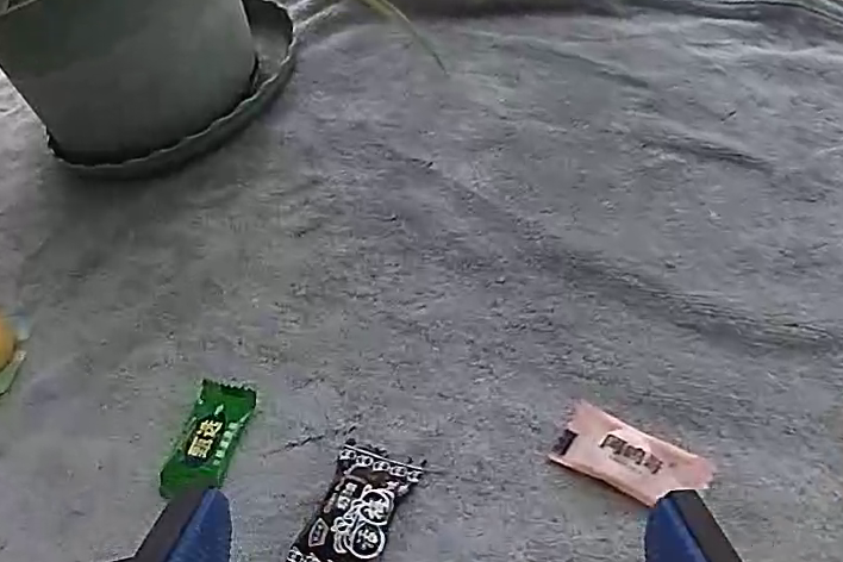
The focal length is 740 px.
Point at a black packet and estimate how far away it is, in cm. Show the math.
Location: (354, 518)
Edge pixels: (319, 504), (388, 535)
Apparent size = √((388 − 319)² + (535 − 504)²) = 76 px
Physical size ≈ 2.3 cm
Depth = focal length × physical size / apparent size = 740 × 2.3 / 76 = 22.4 cm
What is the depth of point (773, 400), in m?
0.223
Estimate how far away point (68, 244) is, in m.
0.334
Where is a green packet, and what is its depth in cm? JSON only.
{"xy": [208, 435], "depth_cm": 25.1}
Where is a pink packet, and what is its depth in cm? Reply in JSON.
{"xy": [622, 456], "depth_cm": 22.1}
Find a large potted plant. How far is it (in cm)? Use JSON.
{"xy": [125, 33], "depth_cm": 28.9}
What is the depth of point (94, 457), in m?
0.258
